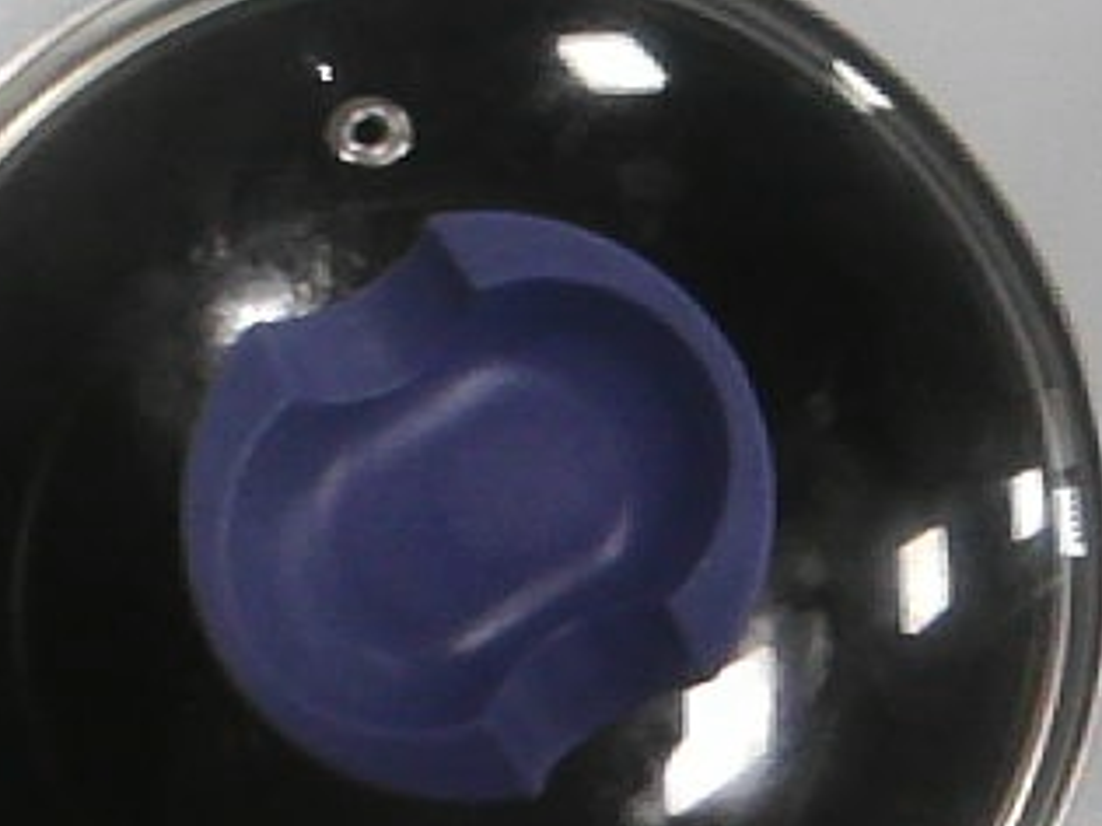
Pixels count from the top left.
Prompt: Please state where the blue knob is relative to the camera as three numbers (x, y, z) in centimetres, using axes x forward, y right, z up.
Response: (18.1, -0.9, -0.4)

